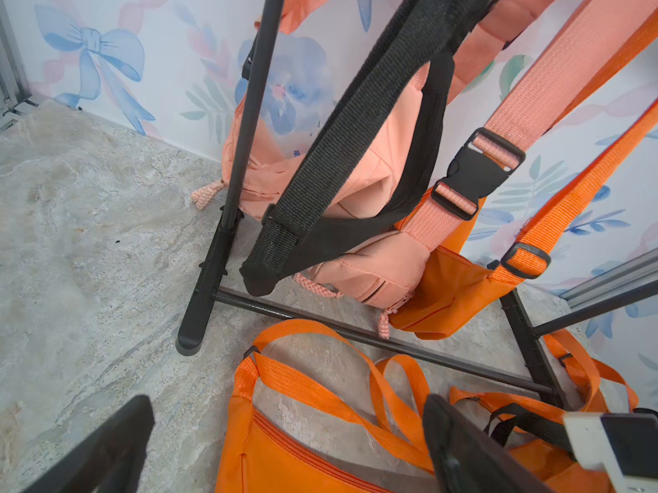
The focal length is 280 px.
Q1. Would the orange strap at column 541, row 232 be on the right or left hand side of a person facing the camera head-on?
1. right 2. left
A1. 2.

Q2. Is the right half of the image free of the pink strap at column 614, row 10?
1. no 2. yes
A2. 1.

